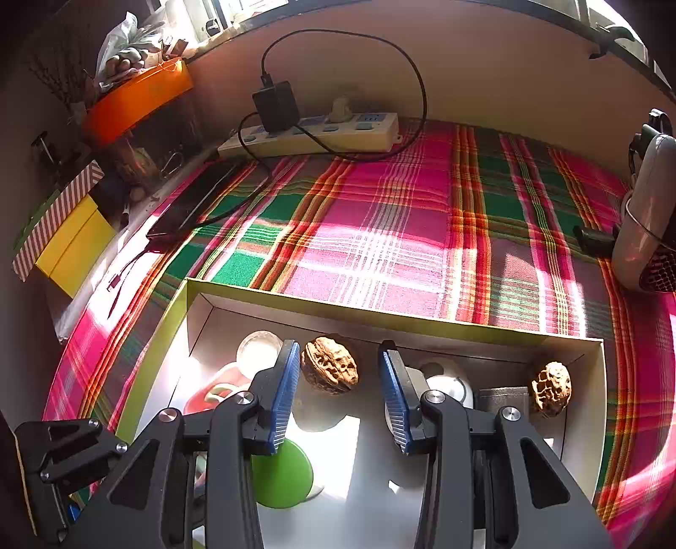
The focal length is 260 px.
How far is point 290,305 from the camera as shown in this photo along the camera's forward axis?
0.131 metres

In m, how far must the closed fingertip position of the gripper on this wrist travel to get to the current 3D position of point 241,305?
0.068

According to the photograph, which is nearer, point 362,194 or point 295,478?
point 295,478

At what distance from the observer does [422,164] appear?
0.234 m

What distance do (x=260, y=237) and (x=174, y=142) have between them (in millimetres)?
372

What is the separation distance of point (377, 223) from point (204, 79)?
1.525 ft

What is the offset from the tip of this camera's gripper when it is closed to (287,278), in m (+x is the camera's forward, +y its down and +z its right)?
(0.049, -0.040, -0.035)

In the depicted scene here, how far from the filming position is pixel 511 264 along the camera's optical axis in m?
0.148

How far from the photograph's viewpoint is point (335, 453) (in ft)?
0.352

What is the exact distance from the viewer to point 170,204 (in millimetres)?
281

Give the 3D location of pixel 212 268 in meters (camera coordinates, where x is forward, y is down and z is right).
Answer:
(0.202, -0.013, -0.104)

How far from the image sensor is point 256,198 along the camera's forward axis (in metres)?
0.252

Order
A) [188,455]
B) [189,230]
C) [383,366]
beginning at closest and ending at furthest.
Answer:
1. [188,455]
2. [383,366]
3. [189,230]

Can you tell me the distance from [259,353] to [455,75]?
1.260 feet

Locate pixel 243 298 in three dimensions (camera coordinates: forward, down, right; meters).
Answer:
(0.143, 0.009, -0.053)

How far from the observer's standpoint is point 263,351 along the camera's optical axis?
0.419 feet

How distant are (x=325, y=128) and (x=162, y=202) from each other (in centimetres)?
27.7

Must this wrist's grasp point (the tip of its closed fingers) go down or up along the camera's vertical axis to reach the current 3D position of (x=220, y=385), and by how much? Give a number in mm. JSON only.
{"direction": "down", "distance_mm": 19}

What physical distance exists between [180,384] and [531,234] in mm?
281

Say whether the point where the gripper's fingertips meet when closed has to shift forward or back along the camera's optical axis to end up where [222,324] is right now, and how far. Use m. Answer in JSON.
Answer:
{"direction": "forward", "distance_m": 0.035}

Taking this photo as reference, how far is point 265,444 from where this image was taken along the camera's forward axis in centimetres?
6.5

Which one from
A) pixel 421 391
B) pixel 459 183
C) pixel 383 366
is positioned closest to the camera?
pixel 421 391

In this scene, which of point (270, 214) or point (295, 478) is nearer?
point (295, 478)

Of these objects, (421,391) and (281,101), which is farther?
(281,101)

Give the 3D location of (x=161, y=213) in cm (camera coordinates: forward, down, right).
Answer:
(29.9, -10.0, -24.9)

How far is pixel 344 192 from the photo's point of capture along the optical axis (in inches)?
8.87

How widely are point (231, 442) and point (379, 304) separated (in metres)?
0.114
